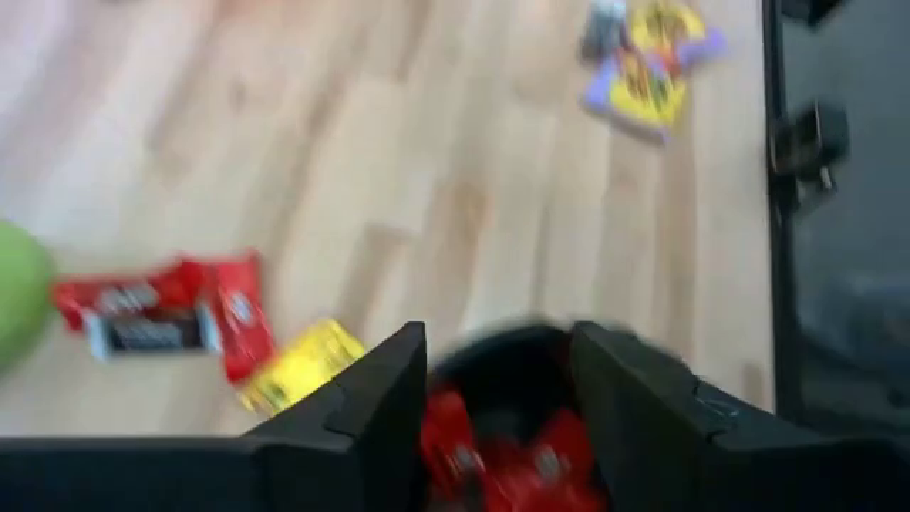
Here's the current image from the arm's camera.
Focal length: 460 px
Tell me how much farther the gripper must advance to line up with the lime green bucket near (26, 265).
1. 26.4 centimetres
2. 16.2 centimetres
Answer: 2. 16.2 centimetres
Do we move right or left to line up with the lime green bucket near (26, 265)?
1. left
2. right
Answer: 1. left
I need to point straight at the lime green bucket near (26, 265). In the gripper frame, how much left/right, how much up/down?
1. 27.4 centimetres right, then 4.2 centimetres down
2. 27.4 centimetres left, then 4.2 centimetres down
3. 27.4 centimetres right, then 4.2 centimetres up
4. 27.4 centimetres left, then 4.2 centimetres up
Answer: 2. 27.4 centimetres left, then 4.2 centimetres down
